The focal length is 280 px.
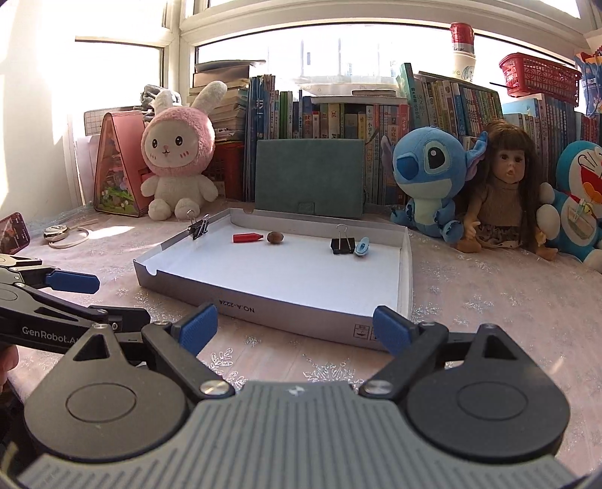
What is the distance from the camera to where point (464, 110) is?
0.489 meters

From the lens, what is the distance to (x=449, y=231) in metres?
0.388

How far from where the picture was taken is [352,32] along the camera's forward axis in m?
0.654

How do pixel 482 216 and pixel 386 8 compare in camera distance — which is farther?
pixel 386 8

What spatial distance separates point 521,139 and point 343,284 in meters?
0.389

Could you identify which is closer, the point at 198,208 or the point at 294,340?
the point at 294,340

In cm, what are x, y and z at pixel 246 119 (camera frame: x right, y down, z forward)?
(-11.6, -27.3, 58.7)

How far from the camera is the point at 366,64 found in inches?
26.67

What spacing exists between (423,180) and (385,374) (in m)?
0.410

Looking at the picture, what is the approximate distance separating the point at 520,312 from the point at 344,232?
0.923 ft

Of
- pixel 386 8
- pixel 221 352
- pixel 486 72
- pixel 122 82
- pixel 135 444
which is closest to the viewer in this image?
pixel 135 444

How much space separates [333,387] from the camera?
0.187 ft

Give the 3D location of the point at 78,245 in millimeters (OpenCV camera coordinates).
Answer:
(-416, 9, 414)

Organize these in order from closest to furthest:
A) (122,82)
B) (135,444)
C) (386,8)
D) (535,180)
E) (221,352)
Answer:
(135,444) < (221,352) < (535,180) < (386,8) < (122,82)

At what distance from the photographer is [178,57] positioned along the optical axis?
788mm

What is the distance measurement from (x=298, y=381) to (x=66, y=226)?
23.97 inches

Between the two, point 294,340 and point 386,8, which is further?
point 386,8

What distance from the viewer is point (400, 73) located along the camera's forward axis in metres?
0.531

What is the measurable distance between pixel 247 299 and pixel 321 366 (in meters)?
0.088

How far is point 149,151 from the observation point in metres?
0.500

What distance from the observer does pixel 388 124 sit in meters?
0.534

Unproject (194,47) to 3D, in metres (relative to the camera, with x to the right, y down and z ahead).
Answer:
(-0.368, -0.688, 0.778)

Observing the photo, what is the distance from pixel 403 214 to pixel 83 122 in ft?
2.716
